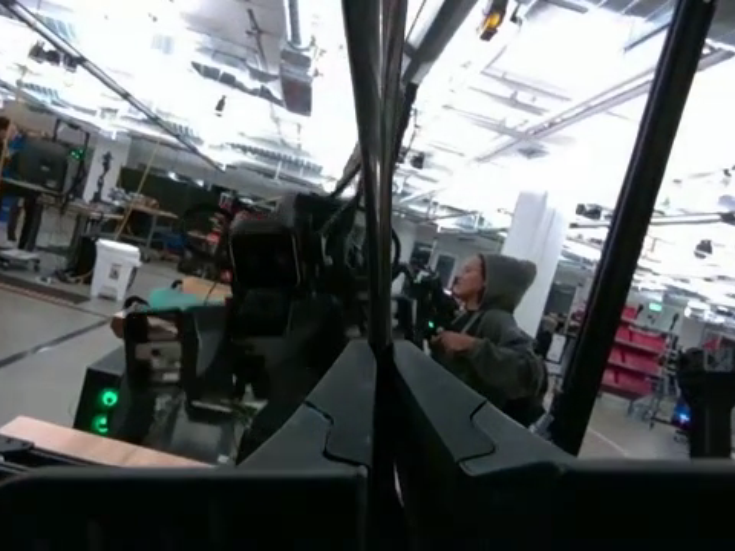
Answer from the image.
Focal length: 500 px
Query: How far is the spot at pixel 0,61 from where the picture was taken?
A) 1.2 m
B) 3.0 m
C) 1.9 m
D) 4.7 m
Result: D
Query: Need depth of the spot at pixel 39,346 from the camera.
A) 20.1 m
B) 3.4 m
C) 6.1 m
D) 11.1 m
Result: B
Query: which of the spot at pixel 619,380 and the spot at pixel 46,94 does the camera see from farther away
A) the spot at pixel 619,380
B) the spot at pixel 46,94
Result: A
Query: Estimate how far from the lens the spot at pixel 296,339 is.
A) 0.3 m
B) 0.6 m
C) 1.1 m
D) 2.3 m
Result: A
Query: What's the camera depth reading for the spot at pixel 3,46?
A) 22.4 m
B) 2.1 m
C) 10.2 m
D) 4.7 m
Result: D
Query: Checking: how far is the spot at pixel 39,81 from my camera right now?
A) 4.8 m
B) 10.1 m
Result: A
Query: Measure how far the spot at pixel 39,346 and the spot at pixel 46,94 are from each other.
A) 5.4 m
B) 2.9 m
Result: B
